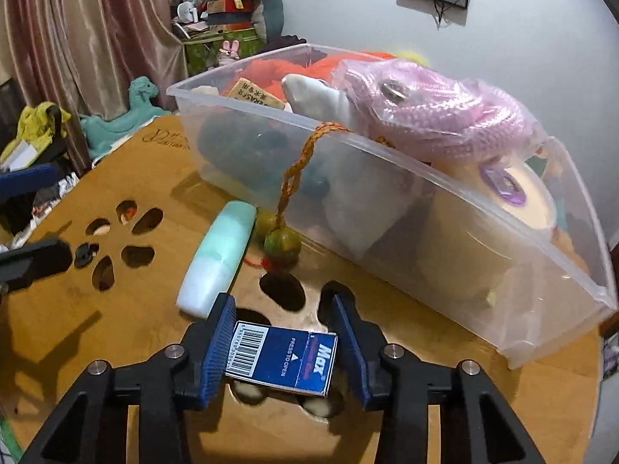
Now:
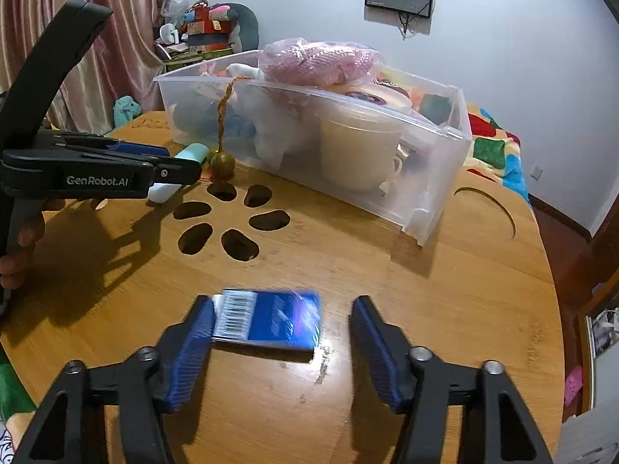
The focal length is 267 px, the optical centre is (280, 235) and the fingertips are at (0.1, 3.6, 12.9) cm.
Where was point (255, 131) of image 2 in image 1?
[330, 194]
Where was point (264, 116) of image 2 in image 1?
[354, 183]
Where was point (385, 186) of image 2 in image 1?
[492, 297]
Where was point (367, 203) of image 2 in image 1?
[467, 316]
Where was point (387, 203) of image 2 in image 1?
[488, 316]
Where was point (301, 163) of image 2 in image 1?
[391, 251]
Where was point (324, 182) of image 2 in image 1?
[420, 282]
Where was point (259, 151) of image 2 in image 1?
[333, 225]
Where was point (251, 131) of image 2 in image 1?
[322, 191]
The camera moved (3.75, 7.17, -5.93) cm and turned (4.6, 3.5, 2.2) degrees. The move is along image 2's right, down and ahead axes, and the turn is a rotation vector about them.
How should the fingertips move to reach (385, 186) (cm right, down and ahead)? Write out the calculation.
Match in image 1: (492, 297)
Lens distortion: too large to triangulate
Depth by eye ~ 15.1 cm
Right of the camera ~ 6.3 cm
Down from the camera ~ -2.9 cm
Offset = (right, down, depth) - fingertips = (6.3, -2.9, 15.1) - (0.1, 3.6, 12.9) = (6.2, -6.5, 2.2) cm
Between the fingers? no
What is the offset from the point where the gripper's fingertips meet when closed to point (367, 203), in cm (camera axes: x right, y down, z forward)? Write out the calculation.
Match in image 1: (467, 316)
Lens distortion: too large to triangulate
Depth by eye ~ 16.8 cm
Right of the camera ~ 5.7 cm
Down from the camera ~ -2.1 cm
Offset = (right, down, depth) - fingertips = (5.7, -2.1, 16.8) - (0.1, 3.6, 12.9) = (5.6, -5.7, 3.9) cm
Between the fingers? no
